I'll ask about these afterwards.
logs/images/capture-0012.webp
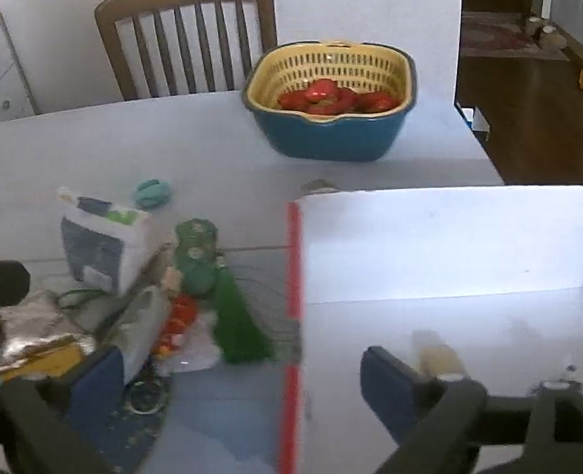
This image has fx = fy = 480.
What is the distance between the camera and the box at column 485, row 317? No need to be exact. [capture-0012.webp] 36 cm
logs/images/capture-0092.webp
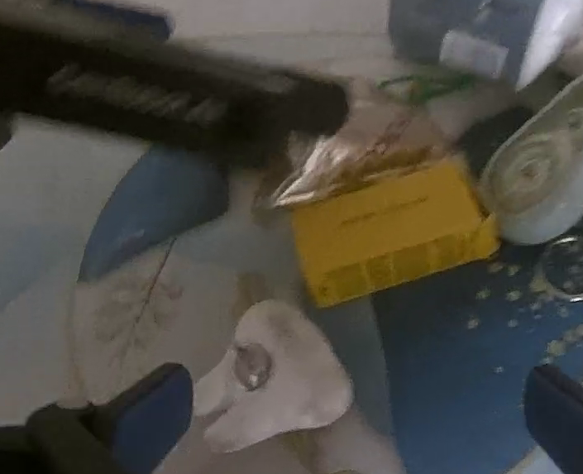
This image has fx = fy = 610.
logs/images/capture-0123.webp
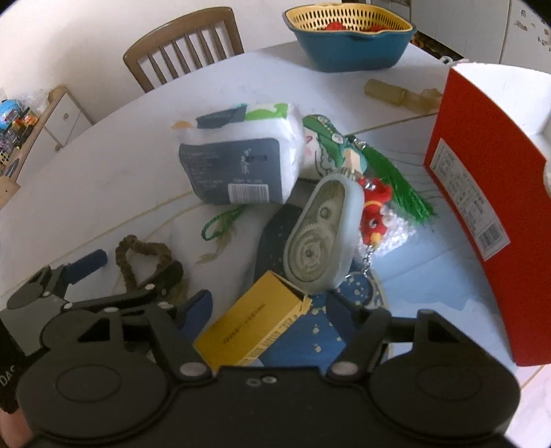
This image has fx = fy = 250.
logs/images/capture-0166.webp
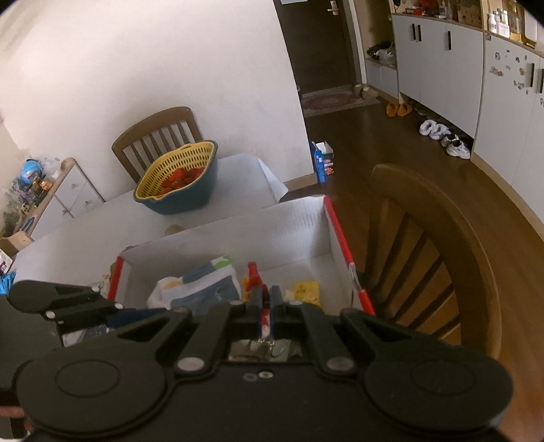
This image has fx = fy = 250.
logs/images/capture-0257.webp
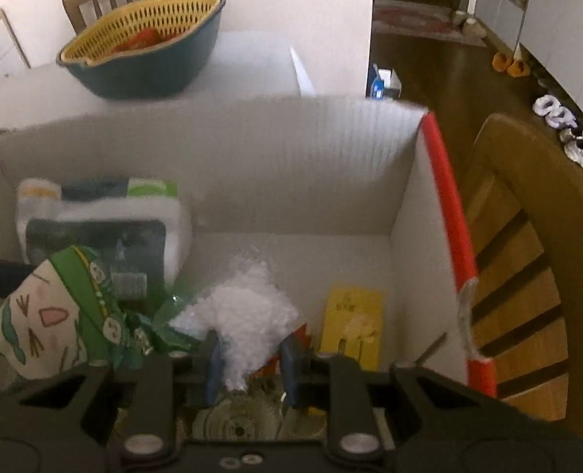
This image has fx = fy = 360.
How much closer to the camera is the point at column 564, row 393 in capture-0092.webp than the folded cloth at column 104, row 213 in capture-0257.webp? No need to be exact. 9 cm
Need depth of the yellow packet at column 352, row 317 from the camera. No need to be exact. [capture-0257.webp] 19 cm
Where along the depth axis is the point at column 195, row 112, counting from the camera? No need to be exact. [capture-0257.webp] 18 cm
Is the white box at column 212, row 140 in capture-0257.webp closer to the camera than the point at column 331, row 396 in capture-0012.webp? yes
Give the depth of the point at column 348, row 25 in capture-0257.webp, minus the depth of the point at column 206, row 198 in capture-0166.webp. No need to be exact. 62 cm
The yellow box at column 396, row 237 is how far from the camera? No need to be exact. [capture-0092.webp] 23 cm
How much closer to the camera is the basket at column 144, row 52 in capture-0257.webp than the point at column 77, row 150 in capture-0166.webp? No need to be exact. 81 cm
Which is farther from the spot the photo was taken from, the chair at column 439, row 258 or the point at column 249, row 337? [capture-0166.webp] the chair at column 439, row 258
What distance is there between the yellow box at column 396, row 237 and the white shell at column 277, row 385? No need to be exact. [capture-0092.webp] 7 cm
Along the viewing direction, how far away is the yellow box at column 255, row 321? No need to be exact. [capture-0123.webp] 15 cm
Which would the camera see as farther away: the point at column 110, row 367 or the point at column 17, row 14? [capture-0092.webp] the point at column 110, row 367
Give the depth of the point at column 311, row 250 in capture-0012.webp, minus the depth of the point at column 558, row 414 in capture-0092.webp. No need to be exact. 24 cm
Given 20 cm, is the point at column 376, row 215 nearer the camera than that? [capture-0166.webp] no
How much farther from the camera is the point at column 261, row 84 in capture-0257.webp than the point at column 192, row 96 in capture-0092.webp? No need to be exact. 24 cm
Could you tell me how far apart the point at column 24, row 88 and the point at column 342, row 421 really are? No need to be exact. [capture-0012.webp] 140 cm
